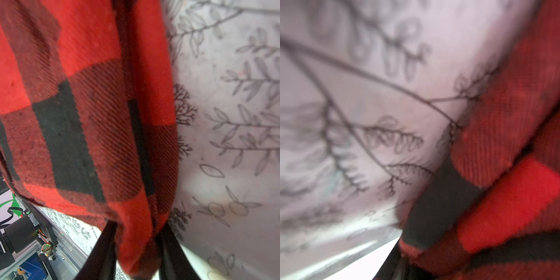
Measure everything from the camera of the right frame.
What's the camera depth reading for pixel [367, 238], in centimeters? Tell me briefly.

Approximately 6.5 centimeters.

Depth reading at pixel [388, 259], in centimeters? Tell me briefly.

6.9 centimeters or so.

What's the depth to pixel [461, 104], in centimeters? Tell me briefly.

The depth is 4.0 centimeters.

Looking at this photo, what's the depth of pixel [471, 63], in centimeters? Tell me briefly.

3.6 centimeters, roughly.

